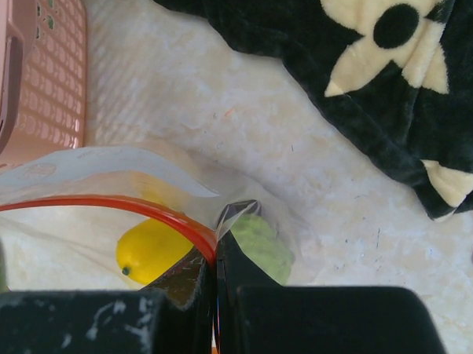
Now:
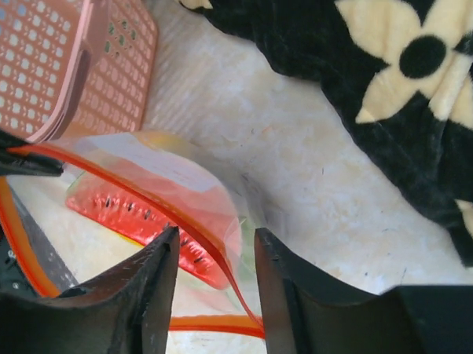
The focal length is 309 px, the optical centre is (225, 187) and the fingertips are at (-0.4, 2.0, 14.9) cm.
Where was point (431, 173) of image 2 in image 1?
[401, 139]
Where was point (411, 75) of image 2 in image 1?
[385, 45]
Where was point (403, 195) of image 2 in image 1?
[373, 162]
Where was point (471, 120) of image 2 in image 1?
[442, 85]
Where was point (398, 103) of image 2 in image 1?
[370, 73]
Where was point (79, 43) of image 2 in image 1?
[5, 28]
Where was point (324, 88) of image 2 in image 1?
[287, 63]
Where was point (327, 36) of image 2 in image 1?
[293, 8]
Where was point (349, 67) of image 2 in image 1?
[318, 40]
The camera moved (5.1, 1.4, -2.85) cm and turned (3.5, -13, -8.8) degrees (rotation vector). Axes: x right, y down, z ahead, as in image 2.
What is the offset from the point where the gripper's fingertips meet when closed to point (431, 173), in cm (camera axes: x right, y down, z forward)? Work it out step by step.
Match in image 1: (401, 139)
Lens distortion: small
With the camera's turn undone = (401, 139) rotated by (-3.5, 13, 8.8) degrees = (513, 189)
Shift in x = 513 − 431 = 82 px
Pixels from centre = 513 − 225 = 288 px
Depth = (focal length × move right − pixels from centre × move ahead) ÷ shift = (309 × 5.1 − 288 × (-2.85)) ÷ 82 = (1575.9 − (-820.8)) ÷ 82 = 2396.7 ÷ 82 = 29.2 cm
Right of the camera ≈ 19.7 cm
Down from the camera ≈ -1.3 cm
Offset = (right, down, depth) − fingertips = (19.7, -1.3, 29.2) − (-0.4, 2.0, 14.9) = (20.1, -3.3, 14.3) cm
Between the fingers? no
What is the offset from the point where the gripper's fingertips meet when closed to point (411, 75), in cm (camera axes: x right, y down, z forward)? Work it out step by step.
Match in image 1: (385, 45)
Lens distortion: small
With the camera's turn undone = (385, 45) rotated by (-3.5, 13, 8.8) degrees = (505, 81)
Shift in x = 505 − 411 = 94 px
Pixels from centre = 505 − 225 = 280 px
Depth = (focal length × move right − pixels from centre × move ahead) ÷ shift = (309 × 5.1 − 280 × (-2.85)) ÷ 94 = (1575.9 − (-798)) ÷ 94 = 2373.9 ÷ 94 = 25.3 cm
Right of the camera ≈ 15.5 cm
Down from the camera ≈ -9.3 cm
Offset = (right, down, depth) − fingertips = (15.5, -9.3, 25.3) − (-0.4, 2.0, 14.9) = (15.9, -11.3, 10.4) cm
Between the fingers? no
